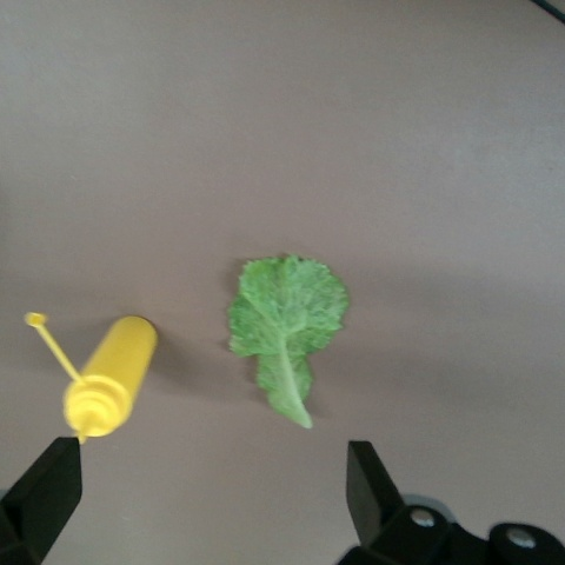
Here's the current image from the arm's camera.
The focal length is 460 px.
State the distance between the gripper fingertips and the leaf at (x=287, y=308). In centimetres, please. About 28.6cm straight-line.
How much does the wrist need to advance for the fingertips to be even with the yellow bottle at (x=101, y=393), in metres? I'd say 0.162m.
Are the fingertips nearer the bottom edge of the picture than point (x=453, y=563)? No.
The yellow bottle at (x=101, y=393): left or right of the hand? Left, as far as I can tell.
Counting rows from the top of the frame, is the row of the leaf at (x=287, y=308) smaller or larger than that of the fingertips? The row number is smaller for the leaf at (x=287, y=308).
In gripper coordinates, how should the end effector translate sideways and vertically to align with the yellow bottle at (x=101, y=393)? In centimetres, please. Move the gripper 9.3cm left and 3.8cm down.
